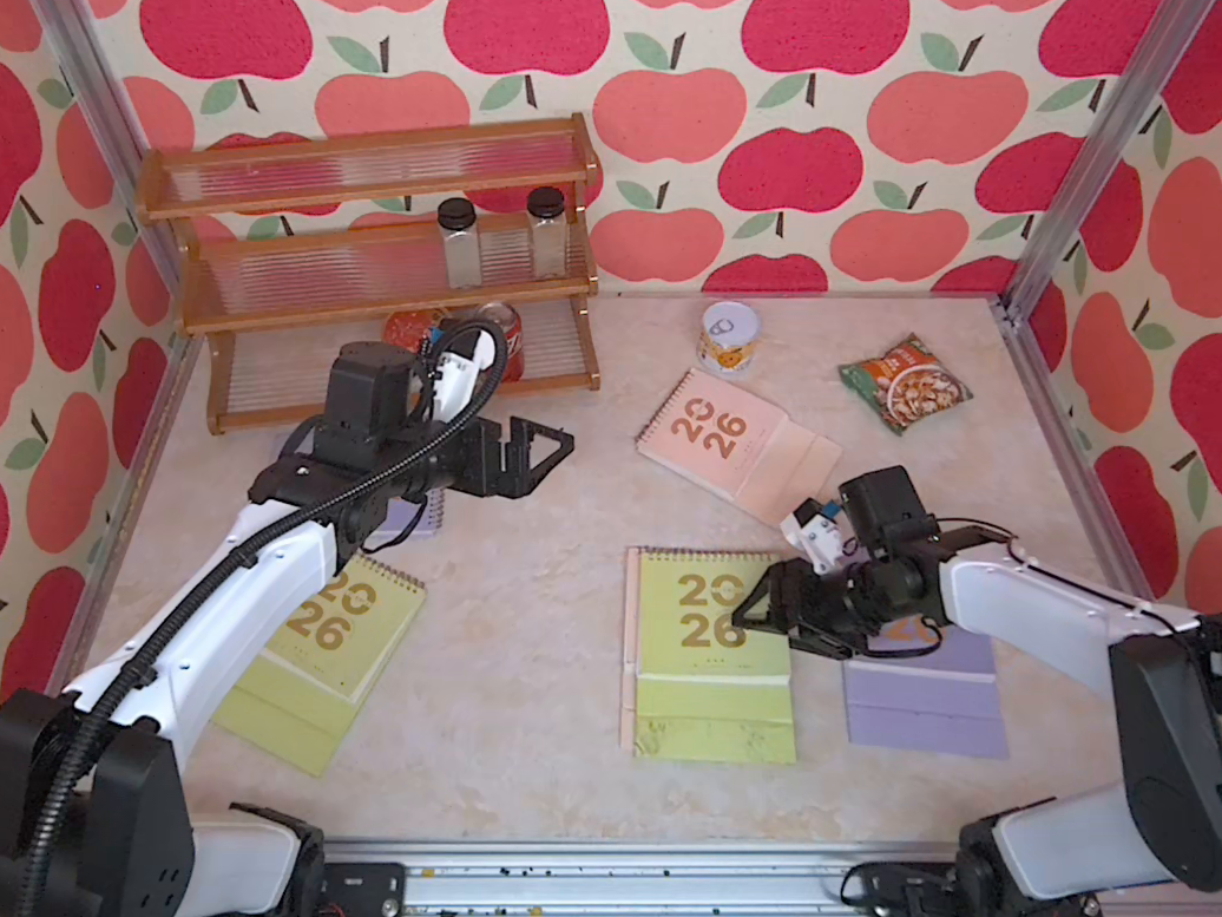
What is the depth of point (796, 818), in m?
0.803
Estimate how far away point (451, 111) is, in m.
1.042
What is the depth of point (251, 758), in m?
0.833
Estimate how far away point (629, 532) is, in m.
0.997
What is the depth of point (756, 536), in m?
0.990
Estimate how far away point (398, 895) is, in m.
0.758
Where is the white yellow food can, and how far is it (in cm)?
(729, 329), 111.3 cm
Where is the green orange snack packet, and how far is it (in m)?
(906, 385), 1.093 m
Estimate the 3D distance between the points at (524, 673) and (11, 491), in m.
0.543
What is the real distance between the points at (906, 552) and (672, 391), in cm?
45.9
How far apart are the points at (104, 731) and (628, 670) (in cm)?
56.0
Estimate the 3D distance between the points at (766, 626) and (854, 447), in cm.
35.5
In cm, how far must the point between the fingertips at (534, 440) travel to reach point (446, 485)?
11.9
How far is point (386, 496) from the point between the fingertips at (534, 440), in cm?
20.2
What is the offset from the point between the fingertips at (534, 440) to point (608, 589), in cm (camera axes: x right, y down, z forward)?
7.7, 17.4, 14.0
